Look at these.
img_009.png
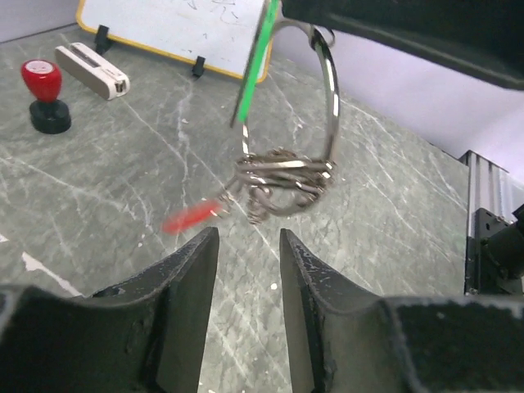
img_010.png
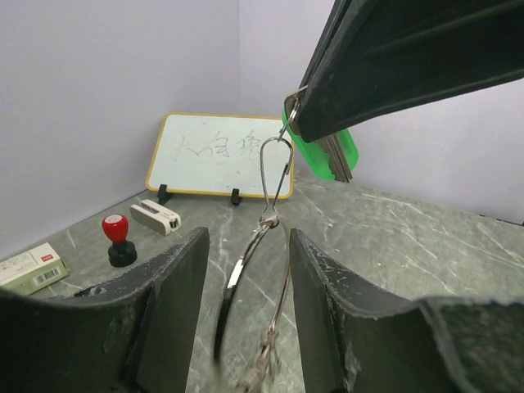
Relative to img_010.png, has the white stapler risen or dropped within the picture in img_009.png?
Risen
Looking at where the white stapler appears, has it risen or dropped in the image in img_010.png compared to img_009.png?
Dropped
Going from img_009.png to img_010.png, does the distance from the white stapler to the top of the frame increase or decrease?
Increase
